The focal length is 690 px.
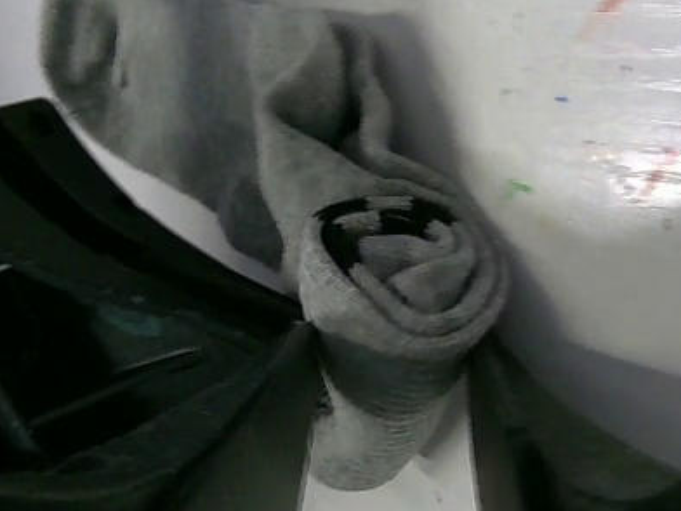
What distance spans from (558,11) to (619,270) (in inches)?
1.74

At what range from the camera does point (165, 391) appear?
0.185 meters

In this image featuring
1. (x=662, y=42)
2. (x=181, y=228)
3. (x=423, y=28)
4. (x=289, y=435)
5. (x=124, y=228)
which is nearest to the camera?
(x=662, y=42)

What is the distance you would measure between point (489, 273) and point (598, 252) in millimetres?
22

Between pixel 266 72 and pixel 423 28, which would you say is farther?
pixel 266 72

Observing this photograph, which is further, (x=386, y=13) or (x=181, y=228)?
(x=181, y=228)

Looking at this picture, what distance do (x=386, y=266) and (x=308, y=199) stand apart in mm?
27

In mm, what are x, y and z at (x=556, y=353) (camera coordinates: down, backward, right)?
(19, -130, 42)

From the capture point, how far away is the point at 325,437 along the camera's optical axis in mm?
161

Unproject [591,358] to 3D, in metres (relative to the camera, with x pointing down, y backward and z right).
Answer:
(0.019, -0.122, 0.046)

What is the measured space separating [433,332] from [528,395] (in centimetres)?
2.8

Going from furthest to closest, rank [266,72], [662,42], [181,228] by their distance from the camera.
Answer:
[181,228] → [266,72] → [662,42]

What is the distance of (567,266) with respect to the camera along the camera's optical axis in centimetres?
12.2

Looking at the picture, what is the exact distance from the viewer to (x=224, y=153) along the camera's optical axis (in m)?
0.214

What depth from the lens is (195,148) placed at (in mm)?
222

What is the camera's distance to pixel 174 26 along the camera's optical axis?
8.16 inches

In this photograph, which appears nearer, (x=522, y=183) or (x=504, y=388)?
(x=504, y=388)

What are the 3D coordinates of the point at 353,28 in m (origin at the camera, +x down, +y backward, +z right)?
(-0.051, -0.153, 0.003)

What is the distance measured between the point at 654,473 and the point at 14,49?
20.04 inches

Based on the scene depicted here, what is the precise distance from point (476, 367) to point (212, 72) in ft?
0.407

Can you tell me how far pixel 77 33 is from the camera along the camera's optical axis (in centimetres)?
25.1

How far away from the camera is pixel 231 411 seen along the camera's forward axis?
98mm

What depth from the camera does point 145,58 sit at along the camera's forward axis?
0.227 meters
